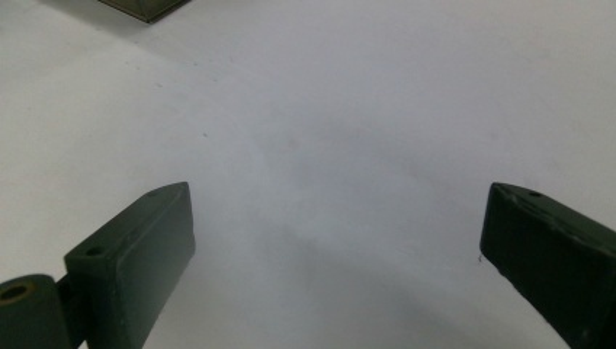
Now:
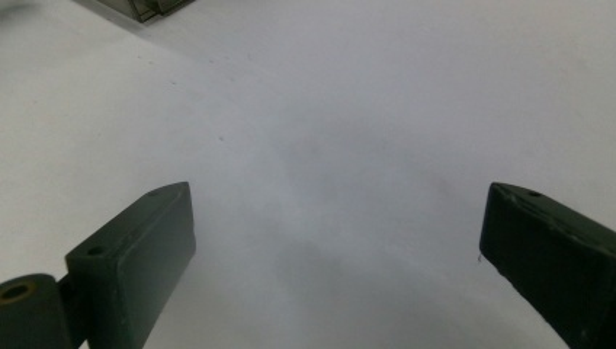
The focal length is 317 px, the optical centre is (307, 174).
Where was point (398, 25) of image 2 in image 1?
[374, 22]
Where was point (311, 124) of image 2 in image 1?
[290, 118]
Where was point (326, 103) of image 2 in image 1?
[304, 98]
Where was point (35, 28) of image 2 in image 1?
[27, 40]
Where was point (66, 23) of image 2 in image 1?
[56, 34]
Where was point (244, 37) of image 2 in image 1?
[227, 39]
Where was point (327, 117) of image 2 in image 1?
[305, 110]
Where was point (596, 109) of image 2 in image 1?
[560, 93]
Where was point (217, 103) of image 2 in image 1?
[201, 103]
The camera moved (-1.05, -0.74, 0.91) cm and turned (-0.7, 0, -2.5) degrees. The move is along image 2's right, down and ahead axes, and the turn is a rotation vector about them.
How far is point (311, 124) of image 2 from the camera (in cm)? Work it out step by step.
Same point in image 1: (290, 118)
Lens distortion: small
With the camera's turn undone = (290, 118) rotated by (0.7, 0, 2.5) degrees = (293, 113)
Parallax in x = 293 − 311 = -18 px
Pixels from centre = 293 − 307 = -14 px
Depth = (focal length × move right − pixels from centre × move ahead) ÷ parallax = (317 × (-1.05) − (-14) × 0.91) ÷ (-18) = (-332.85 − (-12.74)) ÷ (-18) = -320.11 ÷ (-18) = 17.8 cm
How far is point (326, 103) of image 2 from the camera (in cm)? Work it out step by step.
Same point in image 1: (304, 98)
Lens distortion: small
With the camera's turn undone = (304, 98) rotated by (0.7, 0, 2.5) degrees = (307, 94)
Parallax in x = 307 − 326 = -19 px
Pixels from centre = 307 − 307 = 0 px
Depth = (focal length × move right − pixels from centre × move ahead) ÷ parallax = (317 × (-1.05) − 0 × 0.91) ÷ (-19) = (-332.85 − 0) ÷ (-19) = -332.85 ÷ (-19) = 17.5 cm
